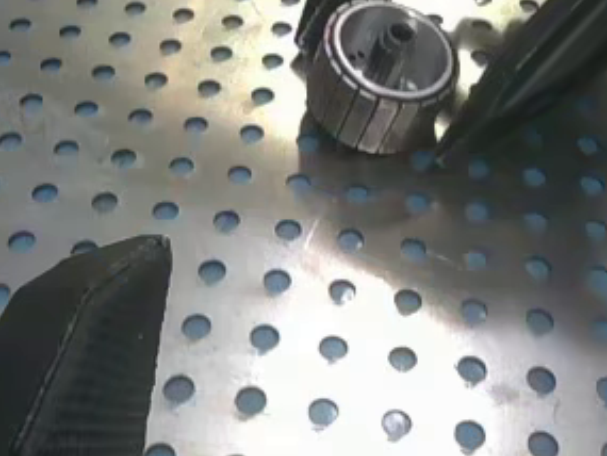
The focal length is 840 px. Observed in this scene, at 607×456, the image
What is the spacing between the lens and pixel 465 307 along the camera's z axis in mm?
189

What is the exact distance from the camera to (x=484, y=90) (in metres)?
0.20

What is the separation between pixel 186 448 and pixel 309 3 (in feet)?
0.42

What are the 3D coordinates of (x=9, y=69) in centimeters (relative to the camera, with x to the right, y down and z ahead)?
(-8.1, -4.4, 23.3)

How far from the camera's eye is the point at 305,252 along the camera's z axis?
19.7 cm

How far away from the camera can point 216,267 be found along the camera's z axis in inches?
7.64

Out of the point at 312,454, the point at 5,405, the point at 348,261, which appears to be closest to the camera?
the point at 5,405

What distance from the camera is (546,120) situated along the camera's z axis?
229mm

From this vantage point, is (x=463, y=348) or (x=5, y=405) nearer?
(x=5, y=405)

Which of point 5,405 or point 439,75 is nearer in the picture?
point 5,405

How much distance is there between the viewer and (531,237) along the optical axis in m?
0.20

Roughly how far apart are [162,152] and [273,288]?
0.05 meters

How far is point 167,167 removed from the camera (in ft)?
0.69

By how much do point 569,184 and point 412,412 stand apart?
0.08 metres

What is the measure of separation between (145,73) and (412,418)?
12.2 centimetres

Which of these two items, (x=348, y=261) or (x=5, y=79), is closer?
(x=348, y=261)

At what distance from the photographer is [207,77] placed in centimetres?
23.4

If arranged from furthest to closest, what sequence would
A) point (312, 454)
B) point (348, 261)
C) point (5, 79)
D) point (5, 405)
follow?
point (5, 79)
point (348, 261)
point (312, 454)
point (5, 405)

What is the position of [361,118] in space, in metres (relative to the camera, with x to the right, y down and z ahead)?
(0.014, -0.027, 0.207)

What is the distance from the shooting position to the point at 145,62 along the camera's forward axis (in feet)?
0.78

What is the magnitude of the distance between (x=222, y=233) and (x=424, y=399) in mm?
61

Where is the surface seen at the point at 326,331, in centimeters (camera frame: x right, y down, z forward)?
(0.5, 2.2, 18.4)
